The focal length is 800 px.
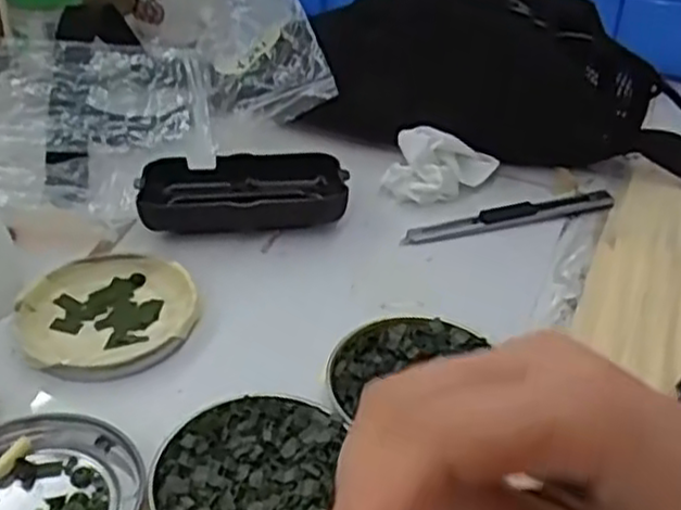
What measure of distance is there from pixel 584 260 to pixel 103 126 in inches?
11.37

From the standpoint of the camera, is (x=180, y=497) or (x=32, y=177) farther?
(x=32, y=177)

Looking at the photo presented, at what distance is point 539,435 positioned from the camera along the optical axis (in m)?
0.174

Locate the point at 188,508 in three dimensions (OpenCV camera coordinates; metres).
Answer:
(-0.055, 0.092, 0.293)

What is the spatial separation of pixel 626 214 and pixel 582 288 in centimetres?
8.4

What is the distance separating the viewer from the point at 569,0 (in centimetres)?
51.4

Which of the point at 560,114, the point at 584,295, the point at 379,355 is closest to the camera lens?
the point at 379,355

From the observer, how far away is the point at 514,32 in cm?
46.9

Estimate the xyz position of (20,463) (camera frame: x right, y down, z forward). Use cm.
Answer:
(-12.3, 8.0, 31.2)

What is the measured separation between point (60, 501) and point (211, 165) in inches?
8.73

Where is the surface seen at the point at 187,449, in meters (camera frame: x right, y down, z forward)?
(-0.059, 0.076, 0.312)

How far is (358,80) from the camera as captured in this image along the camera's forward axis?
1.965 feet

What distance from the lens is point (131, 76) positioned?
0.514 m

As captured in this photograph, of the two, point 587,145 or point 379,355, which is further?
point 587,145

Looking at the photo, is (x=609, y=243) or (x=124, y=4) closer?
(x=609, y=243)

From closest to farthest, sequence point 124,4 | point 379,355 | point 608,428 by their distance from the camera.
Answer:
1. point 608,428
2. point 379,355
3. point 124,4

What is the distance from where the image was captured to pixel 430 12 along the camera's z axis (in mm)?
517

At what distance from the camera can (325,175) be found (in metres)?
0.461

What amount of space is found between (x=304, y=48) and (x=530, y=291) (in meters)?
0.214

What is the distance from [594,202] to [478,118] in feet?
0.360

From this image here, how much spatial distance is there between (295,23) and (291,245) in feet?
0.553

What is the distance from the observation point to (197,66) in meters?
0.528

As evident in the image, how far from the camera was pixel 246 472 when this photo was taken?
30.5cm
